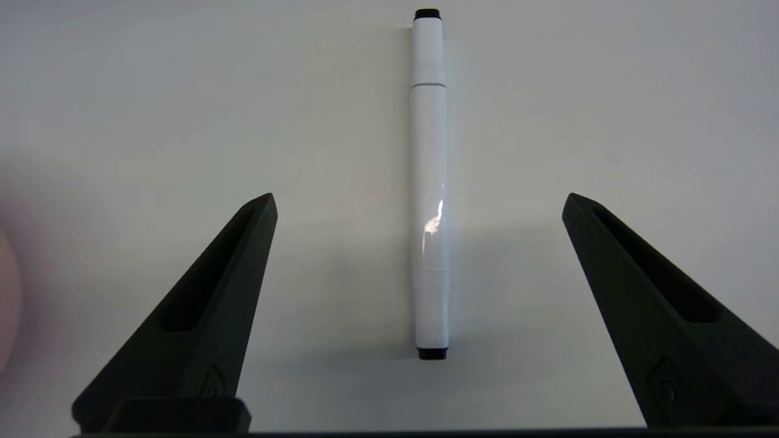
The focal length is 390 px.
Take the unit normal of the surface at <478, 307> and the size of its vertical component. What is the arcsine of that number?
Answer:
~90 deg.
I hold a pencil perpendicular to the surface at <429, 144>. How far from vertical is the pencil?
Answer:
~2 deg.
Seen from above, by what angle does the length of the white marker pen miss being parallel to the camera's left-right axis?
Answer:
~90 deg.
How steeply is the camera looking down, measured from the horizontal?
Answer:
~82 deg.
